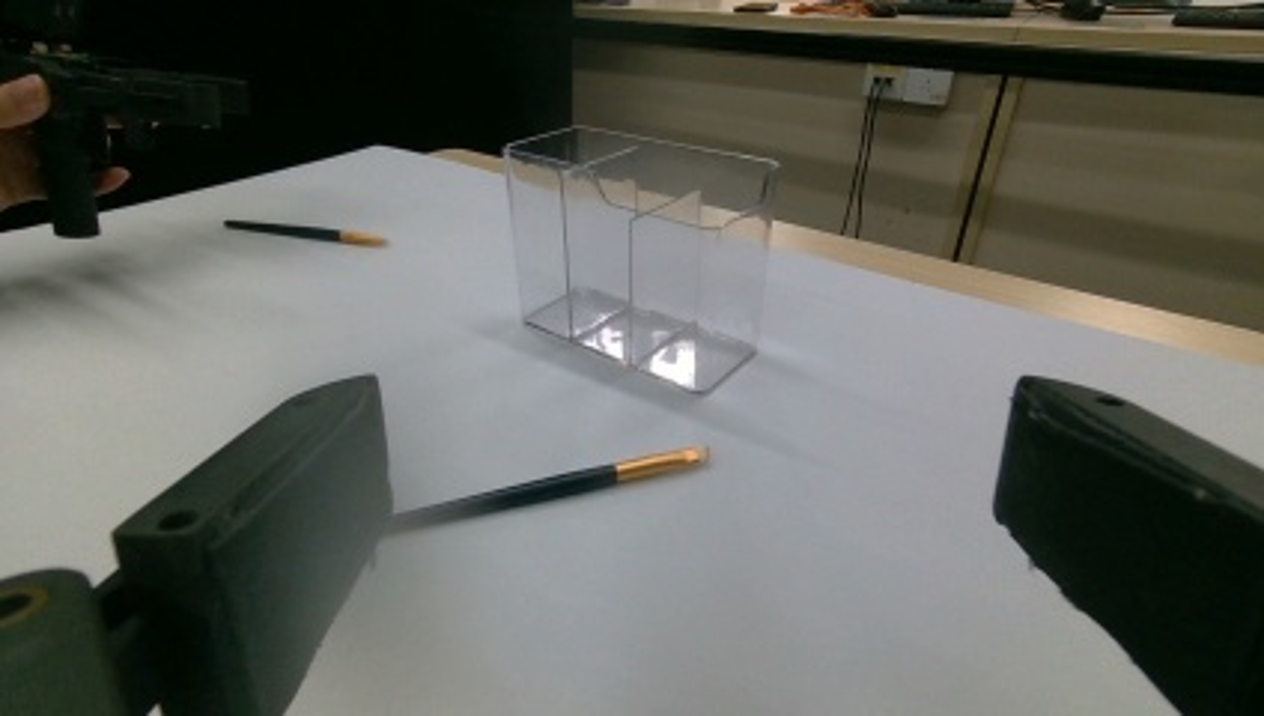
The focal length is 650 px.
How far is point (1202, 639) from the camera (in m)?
0.062
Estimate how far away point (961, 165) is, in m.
1.356
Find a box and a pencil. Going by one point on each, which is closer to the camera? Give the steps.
Box: pixel (642, 213), depth ≈ 28.4 cm
Pencil: pixel (594, 478), depth ≈ 25.8 cm
Comparison: 25.8 < 28.4
Closer: pencil
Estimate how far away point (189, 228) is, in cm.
50.6
